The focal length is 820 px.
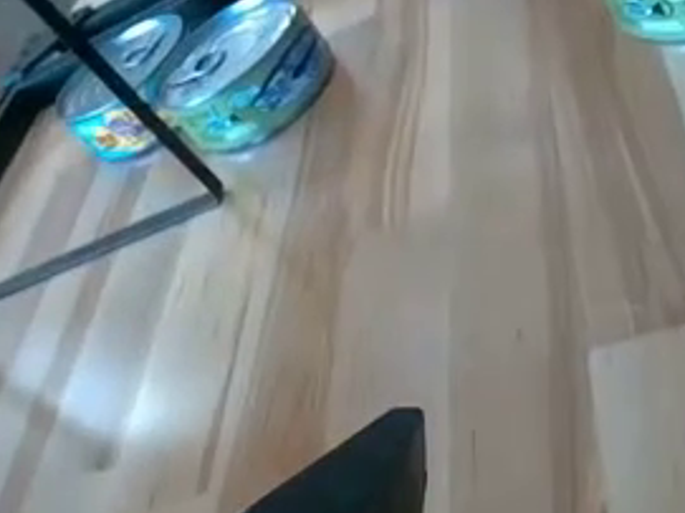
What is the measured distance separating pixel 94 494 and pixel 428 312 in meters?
0.137

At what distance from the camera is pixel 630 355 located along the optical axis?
21.2 cm

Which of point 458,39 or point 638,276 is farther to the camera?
point 458,39

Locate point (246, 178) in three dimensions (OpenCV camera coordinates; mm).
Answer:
(-42, -36, 400)

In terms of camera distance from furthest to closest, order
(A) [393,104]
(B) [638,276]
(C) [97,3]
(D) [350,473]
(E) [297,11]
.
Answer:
(C) [97,3]
(E) [297,11]
(A) [393,104]
(B) [638,276]
(D) [350,473]

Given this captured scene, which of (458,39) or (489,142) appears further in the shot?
(458,39)

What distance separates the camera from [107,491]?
304 millimetres

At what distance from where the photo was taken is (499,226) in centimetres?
27.7

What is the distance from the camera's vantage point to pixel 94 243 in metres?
0.438

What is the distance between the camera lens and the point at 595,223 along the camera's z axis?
25.2 cm

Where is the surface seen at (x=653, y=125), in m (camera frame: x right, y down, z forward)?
(0.105, -0.045, 0.267)

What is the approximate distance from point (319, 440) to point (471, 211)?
0.097m

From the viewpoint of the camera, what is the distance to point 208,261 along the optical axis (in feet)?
1.208

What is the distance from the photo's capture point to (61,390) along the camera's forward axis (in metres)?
0.364

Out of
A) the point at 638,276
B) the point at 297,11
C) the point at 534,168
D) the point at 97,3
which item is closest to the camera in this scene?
the point at 638,276

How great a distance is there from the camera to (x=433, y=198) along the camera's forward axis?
1.014 feet

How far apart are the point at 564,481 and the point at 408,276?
10.6 cm

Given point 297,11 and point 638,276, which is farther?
point 297,11

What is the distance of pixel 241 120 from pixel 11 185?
21.9 centimetres

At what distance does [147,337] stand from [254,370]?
2.88 inches

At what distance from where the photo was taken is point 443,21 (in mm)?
397

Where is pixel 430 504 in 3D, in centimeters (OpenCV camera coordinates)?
(2.4, 6.7, 21.9)

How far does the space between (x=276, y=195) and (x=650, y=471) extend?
0.743 ft
